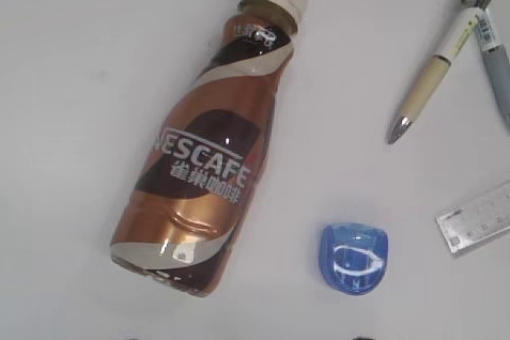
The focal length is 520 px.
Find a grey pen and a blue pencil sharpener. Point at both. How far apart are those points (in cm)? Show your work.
Grey pen: at (495, 56), depth: about 31.3 cm
Blue pencil sharpener: at (355, 250), depth: about 29.4 cm
Difference in the image plane: about 14.3 cm
Depth difference = 31.3 - 29.4 = 1.9 cm
Straight-line distance = sqrt(difference in the image plane^2 + depth difference^2) = sqrt(14.3^2 + 1.9^2) = 14.4 cm
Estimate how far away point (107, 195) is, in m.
0.291
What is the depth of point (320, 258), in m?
0.306
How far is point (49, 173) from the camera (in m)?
0.286
